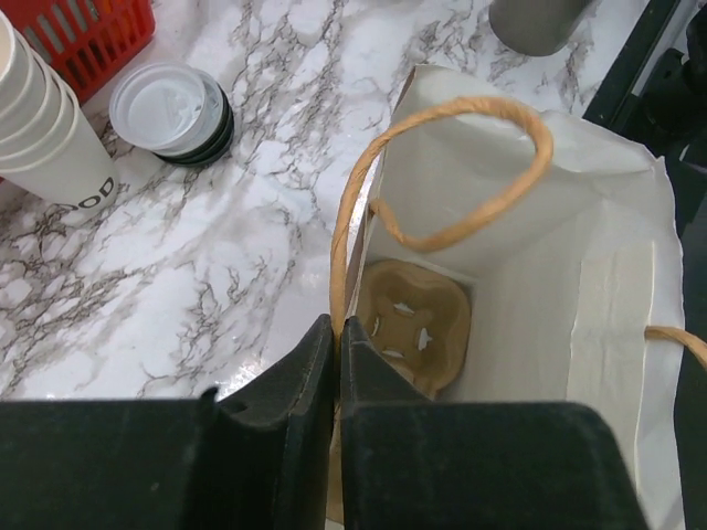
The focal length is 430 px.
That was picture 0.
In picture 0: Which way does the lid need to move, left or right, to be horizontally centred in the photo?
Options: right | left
right
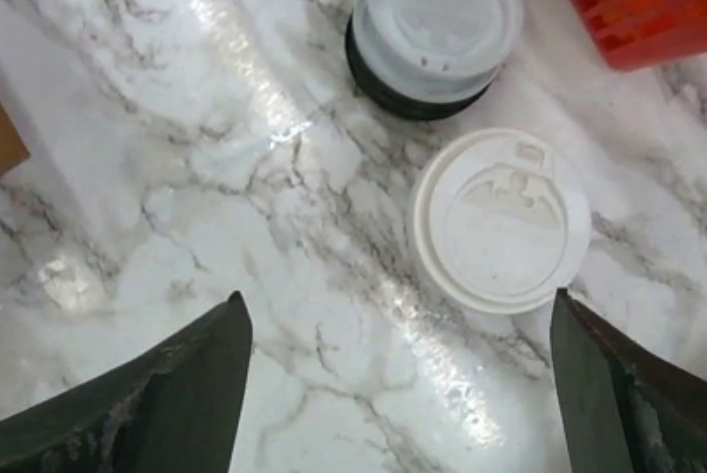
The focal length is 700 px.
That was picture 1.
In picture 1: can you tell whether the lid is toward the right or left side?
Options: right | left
right
